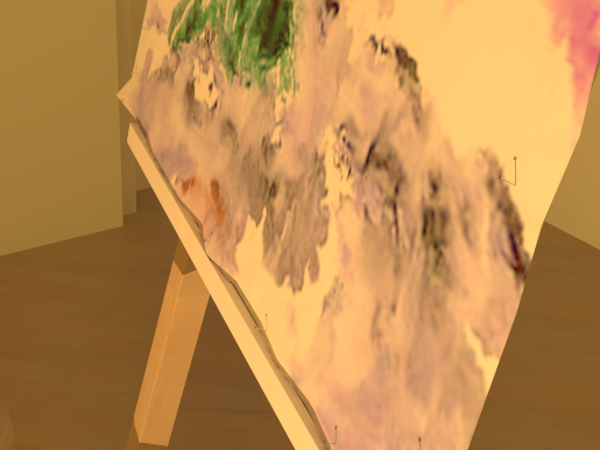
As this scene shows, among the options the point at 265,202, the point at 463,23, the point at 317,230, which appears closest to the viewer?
the point at 463,23

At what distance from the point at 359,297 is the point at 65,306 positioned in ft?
5.72

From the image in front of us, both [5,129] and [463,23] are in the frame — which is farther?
[5,129]

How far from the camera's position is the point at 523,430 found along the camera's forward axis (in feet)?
6.92

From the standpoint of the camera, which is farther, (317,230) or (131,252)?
(131,252)

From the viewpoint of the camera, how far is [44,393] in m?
2.18

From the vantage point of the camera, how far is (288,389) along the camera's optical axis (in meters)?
0.95

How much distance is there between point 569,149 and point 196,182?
712 mm

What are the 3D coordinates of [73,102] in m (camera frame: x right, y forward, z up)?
(-0.57, 2.65, 0.31)

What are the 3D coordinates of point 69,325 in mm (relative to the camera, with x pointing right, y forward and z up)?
(-525, 2413, -229)

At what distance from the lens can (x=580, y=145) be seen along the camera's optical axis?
9.26 ft

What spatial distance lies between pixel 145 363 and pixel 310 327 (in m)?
1.40

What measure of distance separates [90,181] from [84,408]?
800 mm

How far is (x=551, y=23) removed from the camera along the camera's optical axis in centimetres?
65

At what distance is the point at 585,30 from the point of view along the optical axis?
0.61 metres

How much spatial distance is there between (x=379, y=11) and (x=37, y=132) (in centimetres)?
189

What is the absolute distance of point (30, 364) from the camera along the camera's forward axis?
227 centimetres

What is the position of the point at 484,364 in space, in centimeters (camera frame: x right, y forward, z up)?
(12, 69, -9)

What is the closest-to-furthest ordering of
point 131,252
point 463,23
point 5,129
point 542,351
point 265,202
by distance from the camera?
1. point 463,23
2. point 265,202
3. point 542,351
4. point 5,129
5. point 131,252

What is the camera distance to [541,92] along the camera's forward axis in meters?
0.65

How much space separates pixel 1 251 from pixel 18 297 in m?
0.23

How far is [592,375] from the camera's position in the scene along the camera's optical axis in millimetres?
2294

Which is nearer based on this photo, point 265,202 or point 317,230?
point 317,230
